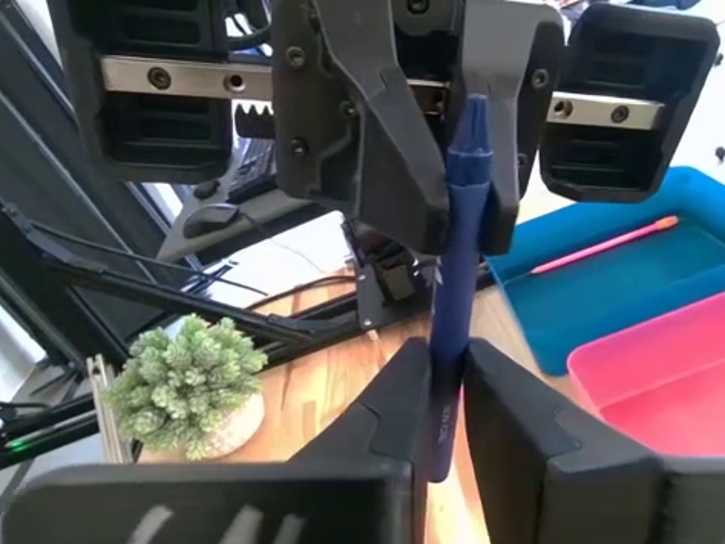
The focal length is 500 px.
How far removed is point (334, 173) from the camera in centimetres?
15.3

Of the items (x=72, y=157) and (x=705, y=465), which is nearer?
(x=705, y=465)

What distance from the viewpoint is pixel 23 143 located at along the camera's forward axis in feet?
8.09

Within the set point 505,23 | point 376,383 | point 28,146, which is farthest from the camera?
point 28,146

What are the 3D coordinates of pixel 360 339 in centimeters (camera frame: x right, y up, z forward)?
(-0.1, -8.5, 62.5)

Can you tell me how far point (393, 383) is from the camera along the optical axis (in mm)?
80

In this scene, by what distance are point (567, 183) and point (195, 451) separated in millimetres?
449

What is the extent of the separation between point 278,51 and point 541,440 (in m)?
0.12

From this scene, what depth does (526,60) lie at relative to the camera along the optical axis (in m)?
0.12

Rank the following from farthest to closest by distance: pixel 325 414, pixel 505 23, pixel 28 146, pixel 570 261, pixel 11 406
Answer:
pixel 28 146, pixel 11 406, pixel 570 261, pixel 325 414, pixel 505 23

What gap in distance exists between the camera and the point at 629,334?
0.38 metres

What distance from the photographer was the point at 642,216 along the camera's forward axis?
1.880ft

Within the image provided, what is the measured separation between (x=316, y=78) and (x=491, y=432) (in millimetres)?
107

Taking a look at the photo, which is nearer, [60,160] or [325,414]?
[325,414]

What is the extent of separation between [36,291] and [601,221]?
0.65m

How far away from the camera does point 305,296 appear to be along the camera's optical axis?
2.505 ft

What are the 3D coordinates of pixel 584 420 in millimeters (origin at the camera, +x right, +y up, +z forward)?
(31, -21, 66)

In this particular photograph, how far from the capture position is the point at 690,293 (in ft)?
1.32

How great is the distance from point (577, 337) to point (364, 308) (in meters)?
0.28

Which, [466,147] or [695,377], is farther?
[695,377]

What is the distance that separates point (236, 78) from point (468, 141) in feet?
0.28

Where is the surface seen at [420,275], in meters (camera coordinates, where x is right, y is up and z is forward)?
(0.074, -0.004, 0.617)

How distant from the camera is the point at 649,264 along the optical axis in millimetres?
527
